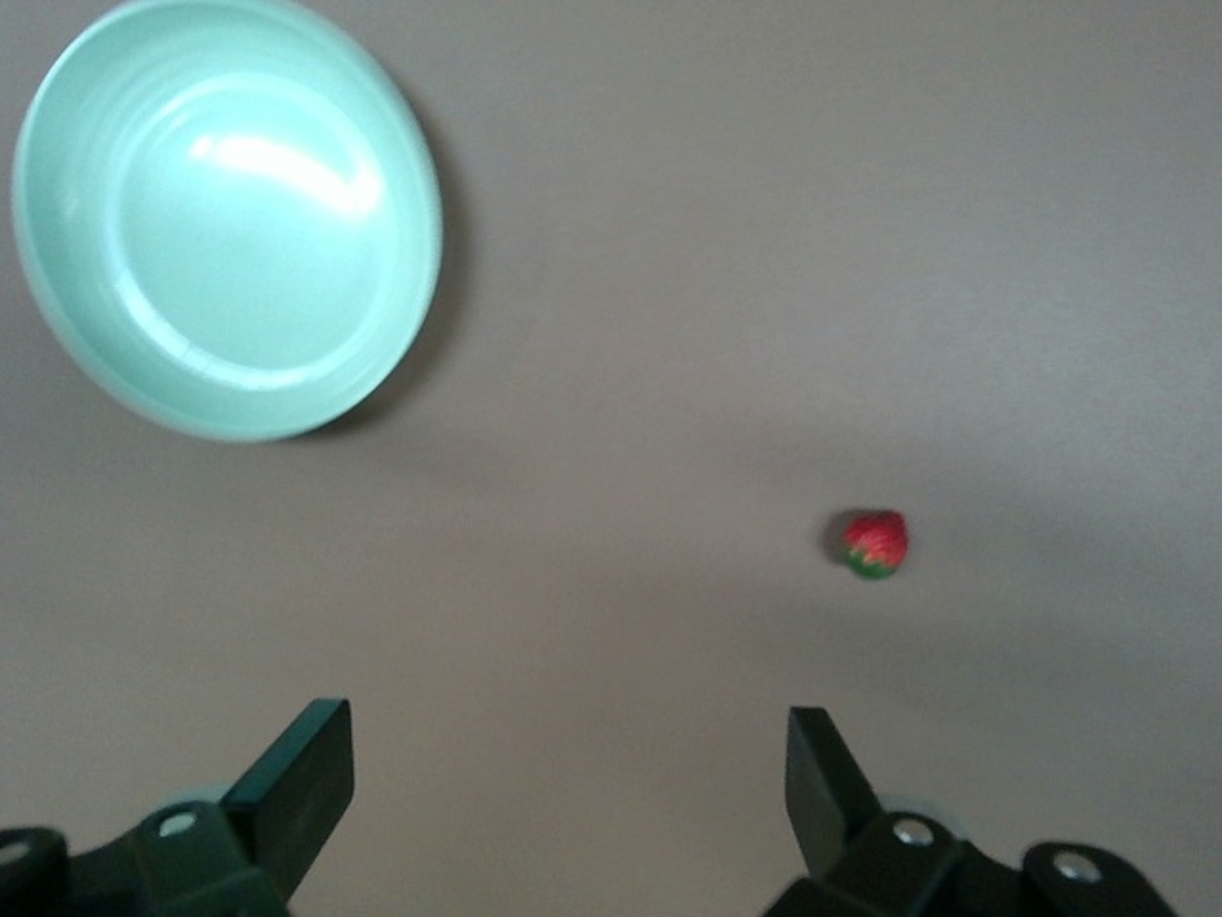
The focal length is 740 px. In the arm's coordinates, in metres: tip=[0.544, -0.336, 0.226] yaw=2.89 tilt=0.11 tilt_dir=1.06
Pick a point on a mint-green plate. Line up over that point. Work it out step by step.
Mint-green plate: at (226, 205)
Going straight down, the gripper lands at: (609, 502)
Gap right in the image ≈ -0.182 m
Gap up in the image ≈ 0.154 m
Image right, in the arm's axes = (cos(yaw), sin(yaw)) = (cos(2.89), sin(2.89)) = (-0.969, 0.249)
Image up, in the arm's axes = (-sin(yaw), cos(yaw)) = (-0.249, -0.969)
Move = gap right × image right + gap up × image up = -0.182 × (-0.969, 0.249) + 0.154 × (-0.249, -0.969) = (0.138, -0.195) m
New position = tip + move = (0.544, -0.336) + (0.138, -0.195) = (0.682, -0.531) m
Distance to move = √(0.138² + (-0.195)²) = 0.239 m
Lined up already (within 0.02 m)? 0.239 ≥ 0.02, so no
